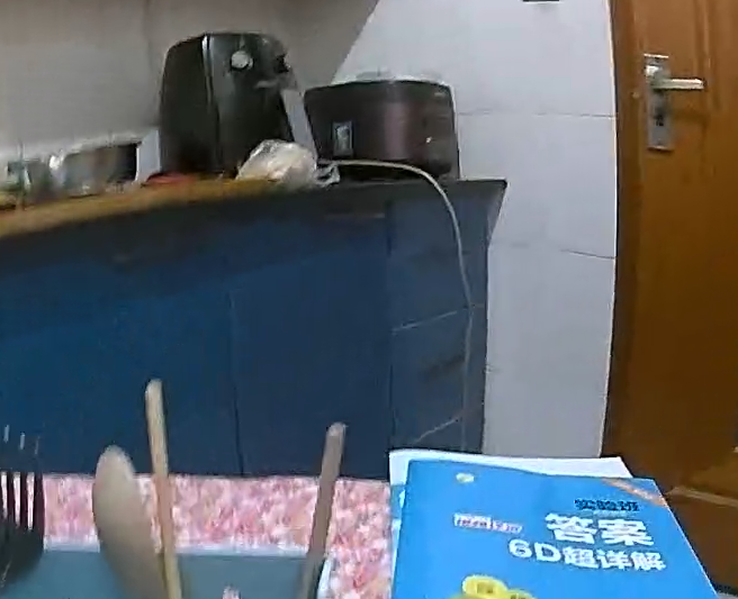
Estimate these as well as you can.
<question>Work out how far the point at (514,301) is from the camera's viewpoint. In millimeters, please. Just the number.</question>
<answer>1543</answer>
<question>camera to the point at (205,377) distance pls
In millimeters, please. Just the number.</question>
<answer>907</answer>
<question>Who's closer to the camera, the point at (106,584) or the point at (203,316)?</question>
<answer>point at (106,584)</answer>
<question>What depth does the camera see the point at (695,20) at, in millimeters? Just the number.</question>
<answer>1106</answer>
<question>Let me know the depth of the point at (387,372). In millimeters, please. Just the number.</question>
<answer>1259</answer>
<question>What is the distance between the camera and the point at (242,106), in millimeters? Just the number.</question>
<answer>1157</answer>
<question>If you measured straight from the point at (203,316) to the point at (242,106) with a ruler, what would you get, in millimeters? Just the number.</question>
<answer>447</answer>
